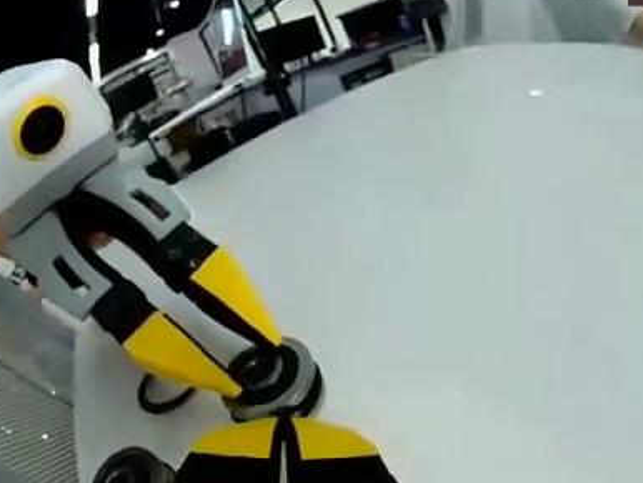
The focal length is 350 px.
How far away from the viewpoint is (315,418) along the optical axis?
5.07 inches

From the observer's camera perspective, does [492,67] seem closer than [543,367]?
No

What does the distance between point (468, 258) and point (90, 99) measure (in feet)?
0.67

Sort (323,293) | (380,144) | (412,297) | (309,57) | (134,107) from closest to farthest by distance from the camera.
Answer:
(412,297) < (323,293) < (380,144) < (309,57) < (134,107)

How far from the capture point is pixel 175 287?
5.92 inches

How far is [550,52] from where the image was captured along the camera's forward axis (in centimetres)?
55.7

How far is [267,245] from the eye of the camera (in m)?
0.26

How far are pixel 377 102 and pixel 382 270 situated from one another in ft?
1.41

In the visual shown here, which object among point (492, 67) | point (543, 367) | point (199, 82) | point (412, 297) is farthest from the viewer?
point (199, 82)

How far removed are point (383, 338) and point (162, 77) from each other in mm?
4384

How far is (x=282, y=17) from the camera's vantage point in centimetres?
344.2

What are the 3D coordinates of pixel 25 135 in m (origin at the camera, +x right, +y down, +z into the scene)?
(-0.120, -0.044, 0.101)

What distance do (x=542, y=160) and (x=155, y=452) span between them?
31.1 cm

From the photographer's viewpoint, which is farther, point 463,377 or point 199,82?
point 199,82

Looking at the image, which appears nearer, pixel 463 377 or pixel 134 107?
pixel 463 377

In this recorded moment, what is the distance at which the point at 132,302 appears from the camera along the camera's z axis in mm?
125

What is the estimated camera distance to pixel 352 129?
0.45 meters

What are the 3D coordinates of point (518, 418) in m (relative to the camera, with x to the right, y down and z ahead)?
(0.071, 0.062, 0.098)

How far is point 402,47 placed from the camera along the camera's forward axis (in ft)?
5.99

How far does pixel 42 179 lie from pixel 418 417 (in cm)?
18.4

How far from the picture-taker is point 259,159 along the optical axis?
0.48m

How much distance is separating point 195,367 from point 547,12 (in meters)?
1.94

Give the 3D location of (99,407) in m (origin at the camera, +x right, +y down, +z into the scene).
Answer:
(-0.133, 0.103, 0.165)
